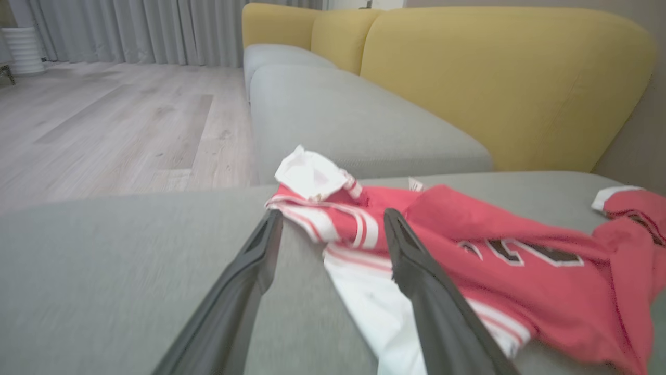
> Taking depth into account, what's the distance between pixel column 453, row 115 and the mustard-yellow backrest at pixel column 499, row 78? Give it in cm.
17.0
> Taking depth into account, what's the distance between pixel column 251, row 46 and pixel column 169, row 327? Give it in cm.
245.0
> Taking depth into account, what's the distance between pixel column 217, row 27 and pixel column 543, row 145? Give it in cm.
337.8
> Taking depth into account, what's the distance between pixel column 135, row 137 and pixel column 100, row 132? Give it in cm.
19.5
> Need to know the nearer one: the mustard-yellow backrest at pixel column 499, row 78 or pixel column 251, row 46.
mustard-yellow backrest at pixel column 499, row 78
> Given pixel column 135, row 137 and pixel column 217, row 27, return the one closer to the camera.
pixel column 135, row 137
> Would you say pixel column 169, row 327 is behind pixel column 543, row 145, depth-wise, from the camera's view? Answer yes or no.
no
